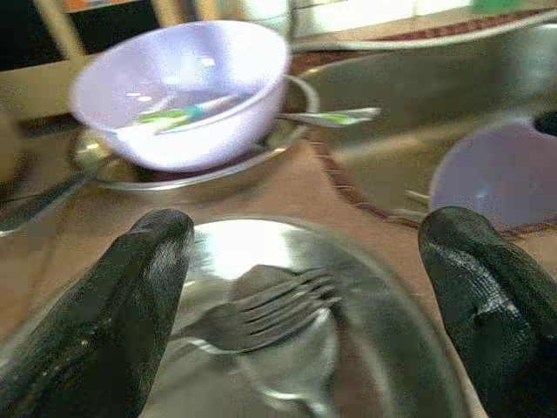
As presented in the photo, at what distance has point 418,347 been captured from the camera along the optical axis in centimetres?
12.1

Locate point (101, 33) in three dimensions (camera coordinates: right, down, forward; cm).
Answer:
(-15.0, -14.6, 29.0)

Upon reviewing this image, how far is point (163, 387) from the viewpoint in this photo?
14.7 cm

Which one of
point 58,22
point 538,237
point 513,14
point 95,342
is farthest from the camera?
point 513,14

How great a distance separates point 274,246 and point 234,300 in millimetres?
32

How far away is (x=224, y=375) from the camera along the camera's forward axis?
146 mm

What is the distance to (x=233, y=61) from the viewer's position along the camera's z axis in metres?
0.280

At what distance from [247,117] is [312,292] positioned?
111mm

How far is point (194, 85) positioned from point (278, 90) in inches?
3.81

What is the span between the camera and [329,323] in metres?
0.150

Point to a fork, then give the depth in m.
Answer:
(271, 308), 0.158 m

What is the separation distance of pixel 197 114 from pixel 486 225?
0.167 m

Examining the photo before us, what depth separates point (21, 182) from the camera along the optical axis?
273 mm

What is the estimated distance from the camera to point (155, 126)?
0.186 metres

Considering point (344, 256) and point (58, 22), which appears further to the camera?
point (58, 22)

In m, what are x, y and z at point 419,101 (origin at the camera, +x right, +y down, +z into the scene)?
(0.184, -0.144, 0.466)

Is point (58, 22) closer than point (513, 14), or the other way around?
point (58, 22)

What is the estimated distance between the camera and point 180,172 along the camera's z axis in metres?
0.222
